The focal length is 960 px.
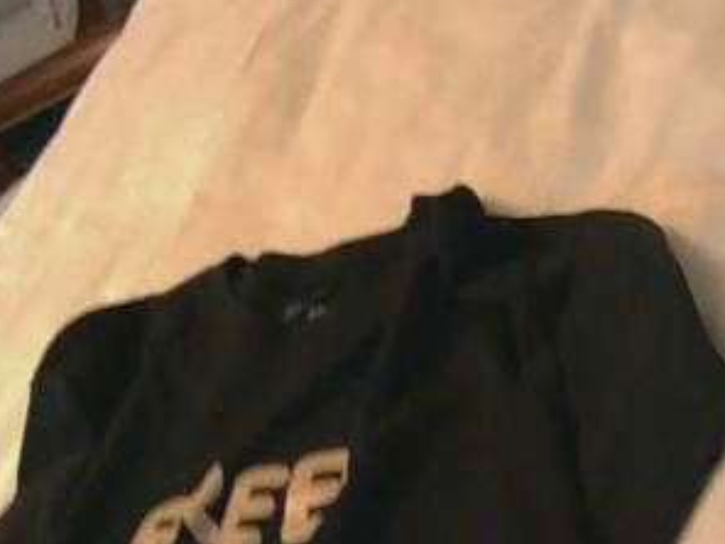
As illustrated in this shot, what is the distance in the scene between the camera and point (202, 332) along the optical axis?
2.169ft

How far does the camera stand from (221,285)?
679 millimetres

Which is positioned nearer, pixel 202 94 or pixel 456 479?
pixel 456 479

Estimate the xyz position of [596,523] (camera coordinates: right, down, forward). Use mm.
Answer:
(97, 105, 385)

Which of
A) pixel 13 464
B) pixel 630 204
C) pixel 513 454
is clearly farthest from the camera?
pixel 13 464

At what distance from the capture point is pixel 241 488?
20.57 inches

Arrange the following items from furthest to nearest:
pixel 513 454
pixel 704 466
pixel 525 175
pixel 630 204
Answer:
pixel 525 175 → pixel 630 204 → pixel 513 454 → pixel 704 466

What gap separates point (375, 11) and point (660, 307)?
0.601m

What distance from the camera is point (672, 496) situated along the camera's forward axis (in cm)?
37.1

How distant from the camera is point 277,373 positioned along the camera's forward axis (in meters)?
0.590

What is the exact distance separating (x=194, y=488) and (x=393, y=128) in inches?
12.92

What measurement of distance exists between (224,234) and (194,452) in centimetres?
23.3

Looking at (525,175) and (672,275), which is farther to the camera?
(525,175)

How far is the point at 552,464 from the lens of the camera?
413mm

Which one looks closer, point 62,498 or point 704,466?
point 704,466

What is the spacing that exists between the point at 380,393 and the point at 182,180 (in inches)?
17.24

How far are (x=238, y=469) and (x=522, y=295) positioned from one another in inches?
7.21

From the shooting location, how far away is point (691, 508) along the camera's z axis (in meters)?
0.363

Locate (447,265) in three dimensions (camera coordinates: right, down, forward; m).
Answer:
(0.050, -0.003, 0.565)

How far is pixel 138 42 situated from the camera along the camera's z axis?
54.82 inches

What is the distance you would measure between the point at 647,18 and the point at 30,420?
49.1 centimetres

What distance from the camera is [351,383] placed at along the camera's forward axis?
1.787ft

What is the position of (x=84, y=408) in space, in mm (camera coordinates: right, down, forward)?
(-175, 88, 630)
